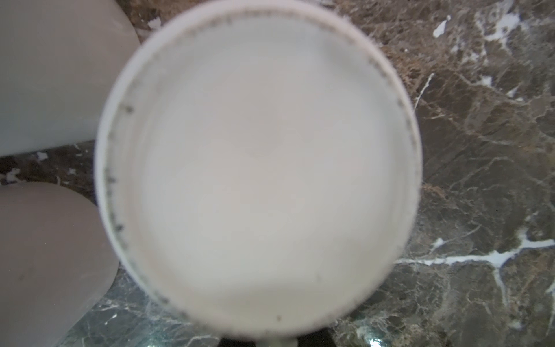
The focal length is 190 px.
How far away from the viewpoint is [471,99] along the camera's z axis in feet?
0.44

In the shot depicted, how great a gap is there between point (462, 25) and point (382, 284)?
0.575ft

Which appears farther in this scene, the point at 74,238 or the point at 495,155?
the point at 495,155

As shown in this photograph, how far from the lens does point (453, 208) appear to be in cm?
14.5

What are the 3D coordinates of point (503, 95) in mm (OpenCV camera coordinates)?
(159, -50, 136)

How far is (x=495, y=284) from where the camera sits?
16.0 centimetres

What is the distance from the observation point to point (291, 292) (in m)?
0.07

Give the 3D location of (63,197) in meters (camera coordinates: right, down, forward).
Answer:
(-0.119, 0.013, 0.107)

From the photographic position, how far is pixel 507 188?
148 millimetres

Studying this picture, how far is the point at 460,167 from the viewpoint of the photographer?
0.461ft

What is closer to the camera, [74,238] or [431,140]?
[74,238]

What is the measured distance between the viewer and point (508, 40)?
13.1 centimetres

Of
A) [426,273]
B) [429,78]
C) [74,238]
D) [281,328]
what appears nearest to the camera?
[281,328]

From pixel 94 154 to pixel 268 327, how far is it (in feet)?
0.42

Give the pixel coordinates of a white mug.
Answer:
(258, 168)

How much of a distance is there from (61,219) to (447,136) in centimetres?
23.7

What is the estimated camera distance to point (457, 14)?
0.409ft

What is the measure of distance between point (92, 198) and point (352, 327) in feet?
0.65
